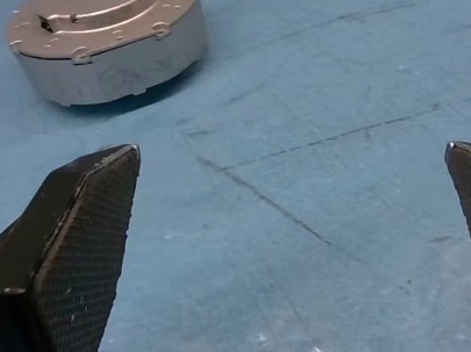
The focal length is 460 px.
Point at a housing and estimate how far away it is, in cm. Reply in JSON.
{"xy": [116, 64], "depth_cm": 20.1}
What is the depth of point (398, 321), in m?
0.126
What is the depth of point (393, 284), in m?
0.135
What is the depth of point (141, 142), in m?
0.200
